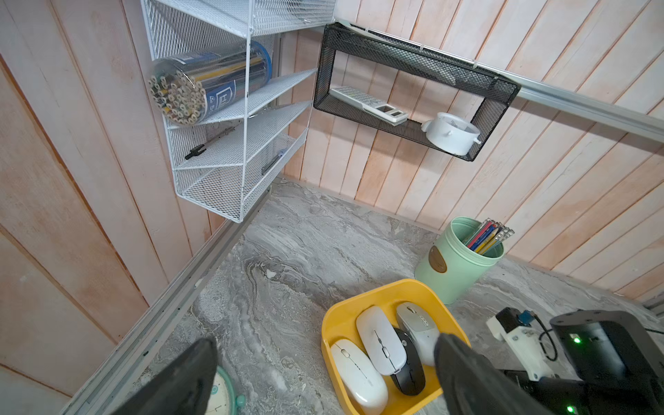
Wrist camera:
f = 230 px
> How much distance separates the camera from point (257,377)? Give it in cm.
roughly 35.2 centimeters
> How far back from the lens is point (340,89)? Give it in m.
roughly 0.514 meters
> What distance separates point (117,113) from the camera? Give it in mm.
roughly 279 millimeters
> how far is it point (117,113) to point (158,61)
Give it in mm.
roughly 89 millimeters
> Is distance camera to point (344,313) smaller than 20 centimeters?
no
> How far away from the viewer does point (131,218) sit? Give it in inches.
roughly 13.4 inches
